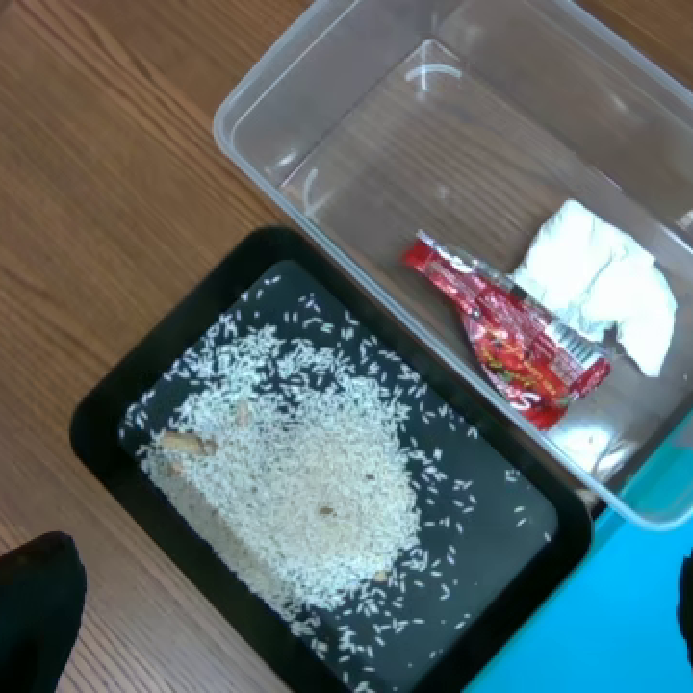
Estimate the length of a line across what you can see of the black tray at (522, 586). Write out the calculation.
True span ~ 28.5 cm
Edge pixels: (165, 318), (493, 651)
Span in pixels = sqrt((493 - 165)**2 + (651 - 318)**2) = 467 px
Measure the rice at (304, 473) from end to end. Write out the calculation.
True span ~ 18.7 cm
Edge pixels: (194, 354), (391, 567)
Span in pixels = sqrt((391 - 194)**2 + (567 - 354)**2) = 290 px
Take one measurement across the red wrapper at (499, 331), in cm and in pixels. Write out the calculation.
True span ~ 13.2 cm
Edge pixels: (404, 256), (580, 396)
Span in pixels = sqrt((580 - 404)**2 + (396 - 256)**2) = 225 px
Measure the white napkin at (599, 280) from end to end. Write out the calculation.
True span ~ 9.8 cm
Edge pixels: (536, 239), (673, 328)
Span in pixels = sqrt((673 - 536)**2 + (328 - 239)**2) = 163 px
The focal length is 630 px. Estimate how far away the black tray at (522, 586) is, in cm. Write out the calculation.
Distance from the camera = focal length * true span / span in pixels = 630 * 28.5 / 467 = 38.4 cm
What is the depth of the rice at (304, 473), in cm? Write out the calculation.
Distance from the camera = focal length * true span / span in pixels = 630 * 18.7 / 290 = 40.6 cm
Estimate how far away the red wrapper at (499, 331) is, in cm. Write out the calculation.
Distance from the camera = focal length * true span / span in pixels = 630 * 13.2 / 225 = 37.0 cm
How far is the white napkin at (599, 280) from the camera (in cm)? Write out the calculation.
Distance from the camera = focal length * true span / span in pixels = 630 * 9.8 / 163 = 37.9 cm
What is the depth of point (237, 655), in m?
0.39
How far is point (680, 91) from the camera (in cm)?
31.9
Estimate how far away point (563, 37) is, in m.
0.35
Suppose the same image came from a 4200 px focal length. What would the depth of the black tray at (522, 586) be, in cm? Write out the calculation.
Distance from the camera = focal length * true span / span in pixels = 4200 * 28.5 / 467 = 256.3 cm
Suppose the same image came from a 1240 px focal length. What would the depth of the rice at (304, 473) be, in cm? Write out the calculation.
Distance from the camera = focal length * true span / span in pixels = 1240 * 18.7 / 290 = 80.0 cm
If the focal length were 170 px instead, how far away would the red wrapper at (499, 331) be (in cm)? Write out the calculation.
Distance from the camera = focal length * true span / span in pixels = 170 * 13.2 / 225 = 10.0 cm
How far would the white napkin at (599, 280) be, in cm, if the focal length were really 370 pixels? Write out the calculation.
Distance from the camera = focal length * true span / span in pixels = 370 * 9.8 / 163 = 22.2 cm
